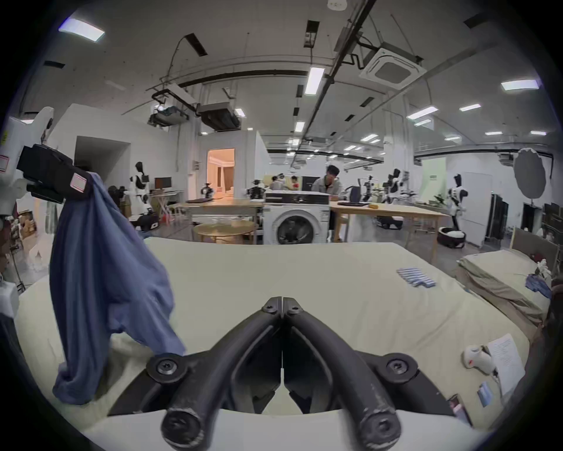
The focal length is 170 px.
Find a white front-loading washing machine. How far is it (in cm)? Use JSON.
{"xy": [296, 216], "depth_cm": 146.3}
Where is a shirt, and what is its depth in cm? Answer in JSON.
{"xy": [319, 187], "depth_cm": 253.4}
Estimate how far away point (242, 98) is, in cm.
607.2
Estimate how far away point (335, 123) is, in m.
7.833
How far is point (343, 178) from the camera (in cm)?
733.6
